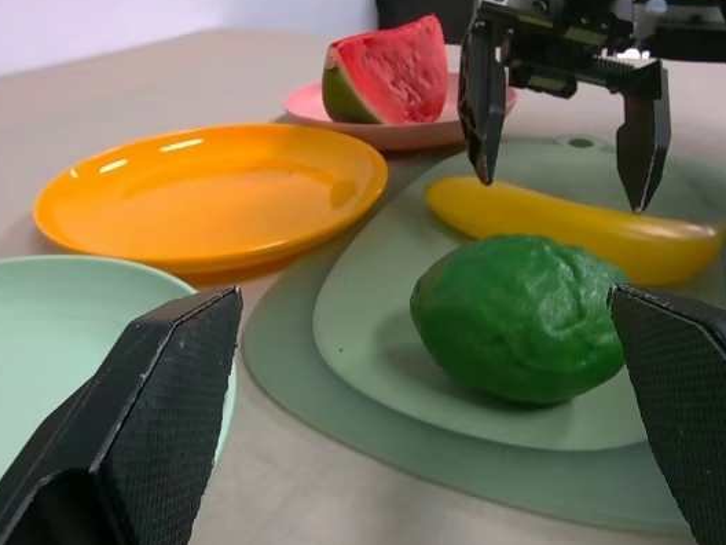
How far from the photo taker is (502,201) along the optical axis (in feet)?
0.841

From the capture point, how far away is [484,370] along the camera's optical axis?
0.164m

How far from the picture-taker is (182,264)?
250 mm

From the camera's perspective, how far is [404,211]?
305 mm

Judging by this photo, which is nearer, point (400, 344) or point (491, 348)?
point (491, 348)

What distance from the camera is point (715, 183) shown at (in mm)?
325

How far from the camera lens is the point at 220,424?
94 mm

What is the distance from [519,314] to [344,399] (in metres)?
0.068

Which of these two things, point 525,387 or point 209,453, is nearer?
point 209,453

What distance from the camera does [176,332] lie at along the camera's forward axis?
0.251ft

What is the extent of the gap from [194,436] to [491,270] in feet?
0.354

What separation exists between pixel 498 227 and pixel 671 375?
18.2cm

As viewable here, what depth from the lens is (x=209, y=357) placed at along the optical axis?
0.087m

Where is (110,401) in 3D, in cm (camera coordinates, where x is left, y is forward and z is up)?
(3.0, 6.5, -1.5)

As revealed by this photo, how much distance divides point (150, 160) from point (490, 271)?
28.5 centimetres

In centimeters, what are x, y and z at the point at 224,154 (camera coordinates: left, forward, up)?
(10.0, 39.1, 8.5)

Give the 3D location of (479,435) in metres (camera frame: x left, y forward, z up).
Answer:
(-0.036, 0.170, -0.051)

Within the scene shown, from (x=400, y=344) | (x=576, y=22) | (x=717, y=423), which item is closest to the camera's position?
(x=717, y=423)

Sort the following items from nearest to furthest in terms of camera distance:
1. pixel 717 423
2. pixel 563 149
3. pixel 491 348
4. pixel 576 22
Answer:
pixel 717 423, pixel 491 348, pixel 576 22, pixel 563 149

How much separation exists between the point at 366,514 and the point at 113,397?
0.107 meters

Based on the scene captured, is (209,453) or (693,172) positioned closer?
(209,453)

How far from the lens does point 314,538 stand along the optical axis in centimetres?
14.7

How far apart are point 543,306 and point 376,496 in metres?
0.073
